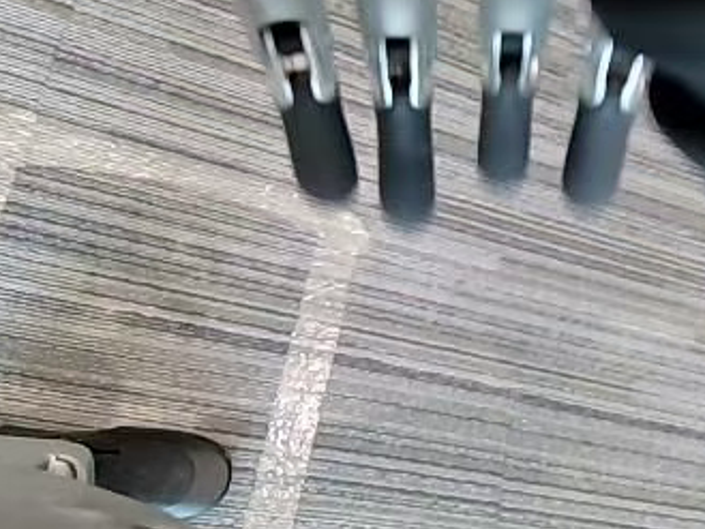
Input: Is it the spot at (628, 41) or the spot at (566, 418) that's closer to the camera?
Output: The spot at (628, 41).
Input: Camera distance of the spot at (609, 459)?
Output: 0.619 metres.
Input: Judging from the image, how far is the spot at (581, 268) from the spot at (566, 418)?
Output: 0.152 metres.
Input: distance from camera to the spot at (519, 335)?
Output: 0.618 metres.
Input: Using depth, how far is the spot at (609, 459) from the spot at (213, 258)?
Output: 0.424 metres.
